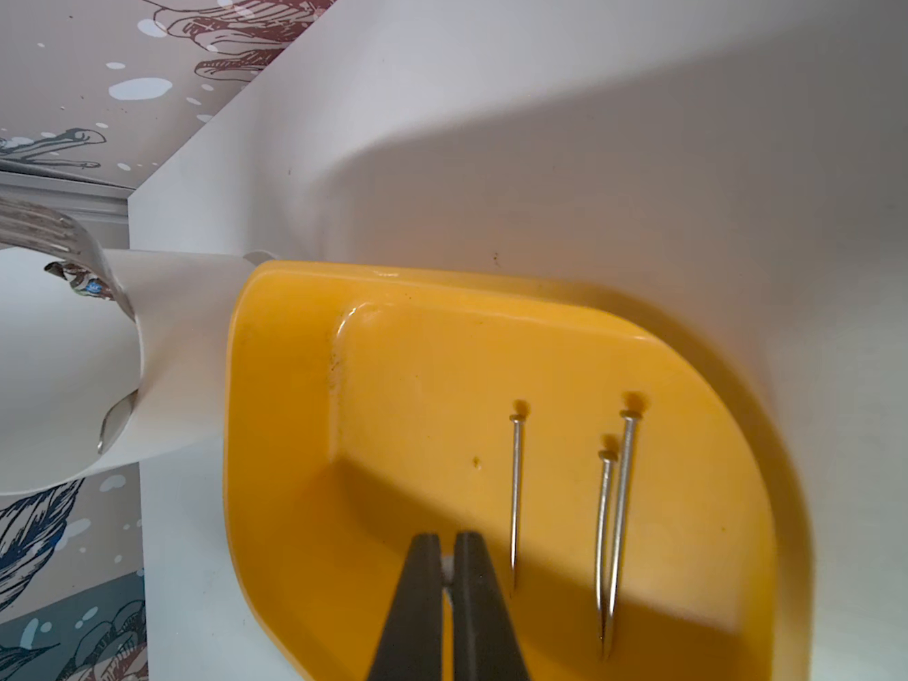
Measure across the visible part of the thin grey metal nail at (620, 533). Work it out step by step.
Physical size ≈ 8.3 cm
Edges: (612, 643), (631, 411)
Apparent size = √((631 − 612)² + (643 − 411)²) = 233 px
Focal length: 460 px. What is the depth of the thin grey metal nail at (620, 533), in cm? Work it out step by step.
Depth = focal length × physical size ÷ apparent size = 460 × 8.3 ÷ 233 = 16.4 cm
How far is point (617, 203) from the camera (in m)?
0.172
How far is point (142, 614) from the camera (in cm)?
59.7
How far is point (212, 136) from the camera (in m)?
0.403
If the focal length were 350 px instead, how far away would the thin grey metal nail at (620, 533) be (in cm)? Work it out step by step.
Depth = focal length × physical size ÷ apparent size = 350 × 8.3 ÷ 233 = 12.5 cm
